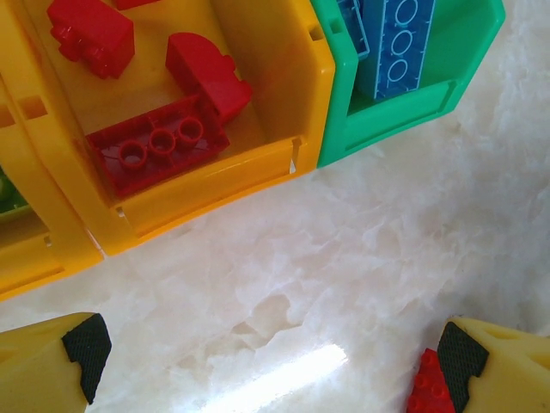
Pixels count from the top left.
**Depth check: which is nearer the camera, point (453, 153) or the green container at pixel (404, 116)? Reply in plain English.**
The green container at pixel (404, 116), by the look of it.

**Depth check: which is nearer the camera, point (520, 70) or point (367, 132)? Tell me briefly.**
Point (367, 132), by the look of it.

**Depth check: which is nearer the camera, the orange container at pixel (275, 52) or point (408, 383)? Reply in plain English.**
The orange container at pixel (275, 52), by the look of it.

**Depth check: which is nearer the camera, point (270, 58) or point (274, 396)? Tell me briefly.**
Point (270, 58), by the look of it.

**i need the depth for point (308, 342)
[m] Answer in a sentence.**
The camera is 0.223 m from point (308, 342).

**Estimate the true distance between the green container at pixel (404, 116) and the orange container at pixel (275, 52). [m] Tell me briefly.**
About 0.096 m apart.

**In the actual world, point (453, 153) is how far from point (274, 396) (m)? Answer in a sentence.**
I get 0.231 m.

